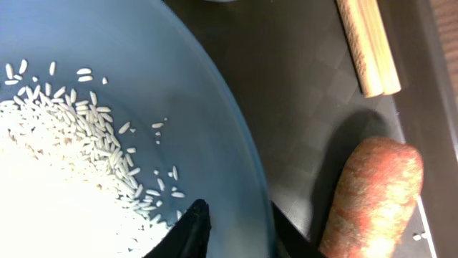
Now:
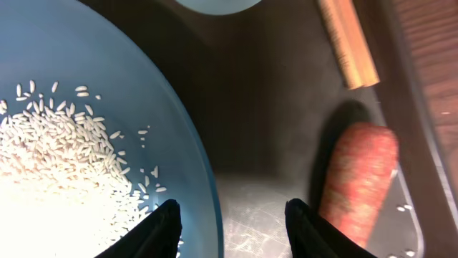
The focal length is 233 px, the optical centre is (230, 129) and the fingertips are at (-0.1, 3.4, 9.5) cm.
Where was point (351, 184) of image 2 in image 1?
[366, 213]
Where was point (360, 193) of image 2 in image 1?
[376, 225]
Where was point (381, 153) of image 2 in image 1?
[405, 178]
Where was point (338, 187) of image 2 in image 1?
[348, 214]
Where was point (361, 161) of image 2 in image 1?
[380, 186]
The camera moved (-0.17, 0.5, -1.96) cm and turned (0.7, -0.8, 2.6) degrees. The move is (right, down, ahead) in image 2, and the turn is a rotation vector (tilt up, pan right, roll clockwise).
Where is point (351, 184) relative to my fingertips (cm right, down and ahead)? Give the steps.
In image 1: (366, 213)
Lens distortion: small
Corrected for the turn = (366, 213) rotated by (-0.7, 0.8, -2.6) degrees = (375, 211)
Parallax in y = 211 - 184 = 27 px
Pixels from centre = 211 - 129 = 82 px
Depth = (focal length * move down - pixels from centre * move ahead) / parallax = (233 * 0.5 - 82 * (-1.96)) / 27 = (116.5 - (-160.72)) / 27 = 277.22 / 27 = 10.3 cm
Right of the camera = (x - centre x) * depth / focal length = (351 - 230) * 10.3 / 233 = 5.3 cm
Down from the camera = (y - centre y) * depth / focal length = (184 - 129) * 10.3 / 233 = 2.4 cm
From the fingertips = (right, down, depth) - fingertips = (5.3, 2.4, 10.3) - (-0.1, 3.4, 9.5) = (5.4, -1.0, 0.8) cm
Between the fingers? no
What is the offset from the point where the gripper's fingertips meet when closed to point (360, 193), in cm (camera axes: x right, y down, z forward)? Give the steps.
In image 1: (376, 225)
Lens distortion: small
Corrected for the turn = (376, 225) rotated by (-0.7, 0.8, -2.6) degrees = (386, 222)
Parallax in y = 222 - 193 = 29 px
Pixels from centre = 222 - 129 = 93 px
Depth = (focal length * move down - pixels from centre * move ahead) / parallax = (233 * 0.5 - 93 * (-1.96)) / 29 = (116.5 - (-182.28)) / 29 = 298.78 / 29 = 10.3 cm
Right of the camera = (x - centre x) * depth / focal length = (360 - 230) * 10.3 / 233 = 5.7 cm
Down from the camera = (y - centre y) * depth / focal length = (193 - 129) * 10.3 / 233 = 2.8 cm
From the fingertips = (right, down, depth) - fingertips = (5.7, 2.8, 10.3) - (-0.1, 3.4, 9.5) = (5.8, -0.6, 0.8) cm
Between the fingers? no
